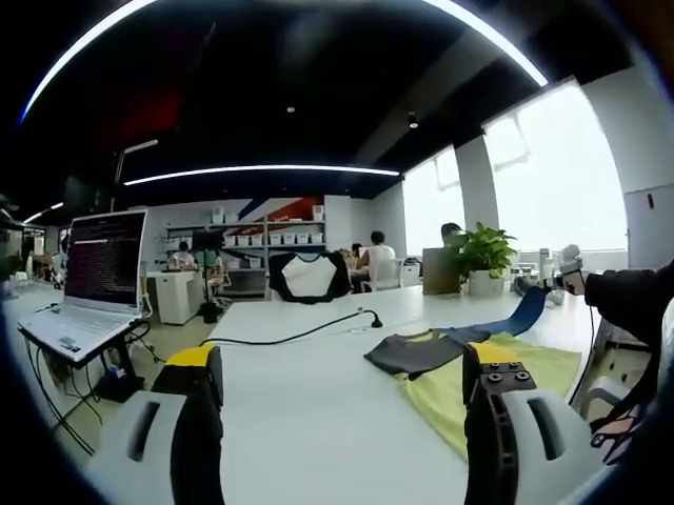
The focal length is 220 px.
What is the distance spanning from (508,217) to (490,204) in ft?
1.043

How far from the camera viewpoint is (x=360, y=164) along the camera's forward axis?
4244 millimetres

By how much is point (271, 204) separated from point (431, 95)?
14.623 ft

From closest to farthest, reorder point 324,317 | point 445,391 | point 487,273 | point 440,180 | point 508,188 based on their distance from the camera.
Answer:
point 445,391 < point 324,317 < point 487,273 < point 508,188 < point 440,180

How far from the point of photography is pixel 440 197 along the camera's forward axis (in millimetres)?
3516

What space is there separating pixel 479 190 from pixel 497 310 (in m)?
2.551

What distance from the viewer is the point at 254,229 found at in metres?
5.046

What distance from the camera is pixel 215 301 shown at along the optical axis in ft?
11.803

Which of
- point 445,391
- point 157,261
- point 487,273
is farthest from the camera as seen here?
point 157,261

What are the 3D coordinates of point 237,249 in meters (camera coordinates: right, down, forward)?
(-2.581, -0.002, 4.887)

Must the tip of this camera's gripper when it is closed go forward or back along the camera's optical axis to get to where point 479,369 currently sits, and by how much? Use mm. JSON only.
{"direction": "back", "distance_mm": 48}

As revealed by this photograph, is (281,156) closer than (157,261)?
Yes

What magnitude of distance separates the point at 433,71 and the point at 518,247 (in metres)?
2.244

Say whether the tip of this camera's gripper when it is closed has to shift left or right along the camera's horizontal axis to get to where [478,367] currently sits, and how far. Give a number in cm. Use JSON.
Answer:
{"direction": "right", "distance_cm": 6.5}

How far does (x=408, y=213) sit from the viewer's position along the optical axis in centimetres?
453.1

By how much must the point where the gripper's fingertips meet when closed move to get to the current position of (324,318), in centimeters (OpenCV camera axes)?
(-7.3, 20.8, 68.6)

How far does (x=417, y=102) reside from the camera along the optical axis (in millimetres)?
2196

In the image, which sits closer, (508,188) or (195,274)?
(508,188)

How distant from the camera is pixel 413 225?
4.360 meters

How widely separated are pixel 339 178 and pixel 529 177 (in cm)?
399.6

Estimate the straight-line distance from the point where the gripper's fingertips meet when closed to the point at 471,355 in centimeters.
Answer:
7.5

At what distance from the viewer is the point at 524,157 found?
182.4 centimetres

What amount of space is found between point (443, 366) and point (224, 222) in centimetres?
549.2

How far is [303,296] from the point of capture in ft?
3.931

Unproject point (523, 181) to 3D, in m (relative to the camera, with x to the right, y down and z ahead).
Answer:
(2.148, -0.822, 1.916)

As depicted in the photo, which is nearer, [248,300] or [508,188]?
[508,188]

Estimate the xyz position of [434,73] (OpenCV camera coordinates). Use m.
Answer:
(0.938, -1.854, 1.622)
